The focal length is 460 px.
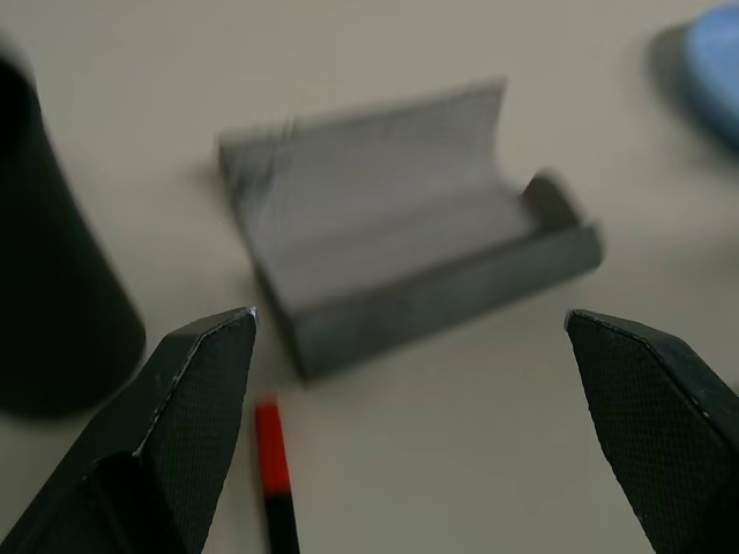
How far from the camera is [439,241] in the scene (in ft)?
0.80

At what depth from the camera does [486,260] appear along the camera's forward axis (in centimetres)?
20.8

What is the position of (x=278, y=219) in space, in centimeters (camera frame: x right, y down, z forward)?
(-4.6, -3.1, 23.5)

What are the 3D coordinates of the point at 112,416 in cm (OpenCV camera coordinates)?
(-3.5, 1.9, 6.2)

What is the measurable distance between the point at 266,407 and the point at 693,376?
5.89 inches

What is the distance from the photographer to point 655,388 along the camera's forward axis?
71 millimetres

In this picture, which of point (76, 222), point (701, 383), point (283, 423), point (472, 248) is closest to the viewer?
point (701, 383)

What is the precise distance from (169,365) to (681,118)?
1.262 feet

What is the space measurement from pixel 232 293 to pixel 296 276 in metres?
0.03

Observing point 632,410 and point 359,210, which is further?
point 359,210

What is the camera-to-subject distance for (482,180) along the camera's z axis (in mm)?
266

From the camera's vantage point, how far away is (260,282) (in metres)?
0.22

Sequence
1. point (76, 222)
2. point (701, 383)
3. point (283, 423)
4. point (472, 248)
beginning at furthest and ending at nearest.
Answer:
1. point (472, 248)
2. point (283, 423)
3. point (76, 222)
4. point (701, 383)

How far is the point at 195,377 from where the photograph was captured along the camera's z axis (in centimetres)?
7.1

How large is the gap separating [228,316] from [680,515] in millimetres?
83

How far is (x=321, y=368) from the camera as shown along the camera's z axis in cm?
18.9

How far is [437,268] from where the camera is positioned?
0.768 feet

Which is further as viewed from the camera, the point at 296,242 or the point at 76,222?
the point at 296,242

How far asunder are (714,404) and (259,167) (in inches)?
7.91

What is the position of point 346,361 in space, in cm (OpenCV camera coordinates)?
(-0.9, 3.5, 19.4)

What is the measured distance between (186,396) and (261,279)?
15.2 cm

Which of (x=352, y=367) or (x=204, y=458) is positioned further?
(x=352, y=367)

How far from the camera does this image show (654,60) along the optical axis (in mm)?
359
